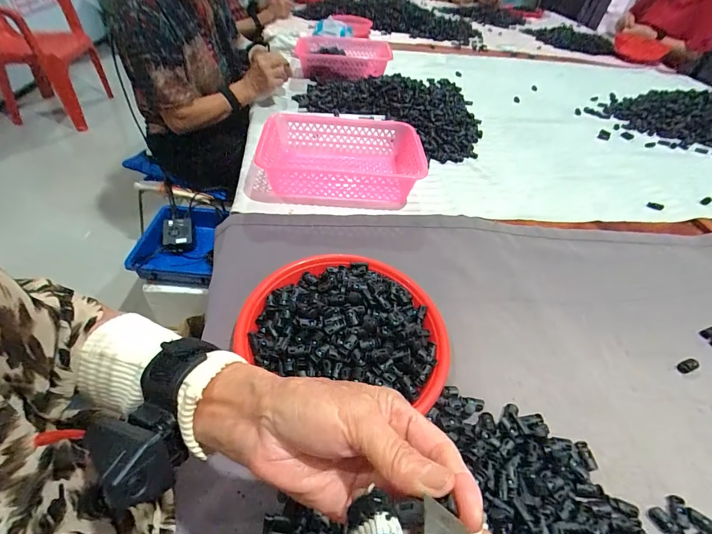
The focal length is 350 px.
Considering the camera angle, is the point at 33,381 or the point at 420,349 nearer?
the point at 33,381

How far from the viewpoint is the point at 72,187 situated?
149.0cm

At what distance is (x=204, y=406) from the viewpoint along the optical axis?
216 millimetres

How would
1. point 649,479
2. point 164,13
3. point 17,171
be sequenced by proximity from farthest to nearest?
1. point 17,171
2. point 164,13
3. point 649,479

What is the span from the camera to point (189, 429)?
0.21 m

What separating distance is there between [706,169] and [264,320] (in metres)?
1.12

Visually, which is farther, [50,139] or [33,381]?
[50,139]

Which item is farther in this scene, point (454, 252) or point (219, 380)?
point (454, 252)

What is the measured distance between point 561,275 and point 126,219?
1568mm

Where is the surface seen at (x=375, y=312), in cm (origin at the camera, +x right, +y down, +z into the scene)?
(2.4, 5.8, 44.7)

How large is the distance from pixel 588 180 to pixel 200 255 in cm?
96.7

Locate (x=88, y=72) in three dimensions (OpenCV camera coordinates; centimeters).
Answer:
(-146.2, -106.0, 182.6)

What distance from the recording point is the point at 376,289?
1.546 ft

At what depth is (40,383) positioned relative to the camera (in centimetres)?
22.9

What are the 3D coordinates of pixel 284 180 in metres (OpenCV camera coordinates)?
(-0.129, -0.157, 0.621)

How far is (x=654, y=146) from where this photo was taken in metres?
0.96

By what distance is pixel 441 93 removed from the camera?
956 mm

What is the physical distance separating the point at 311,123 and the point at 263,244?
32.3 centimetres

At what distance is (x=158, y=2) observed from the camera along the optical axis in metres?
0.71

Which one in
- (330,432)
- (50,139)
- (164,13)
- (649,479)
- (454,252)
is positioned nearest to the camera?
(330,432)

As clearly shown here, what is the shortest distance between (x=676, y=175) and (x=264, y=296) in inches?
39.26

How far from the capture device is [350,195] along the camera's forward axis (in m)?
0.66

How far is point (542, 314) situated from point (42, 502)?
577mm
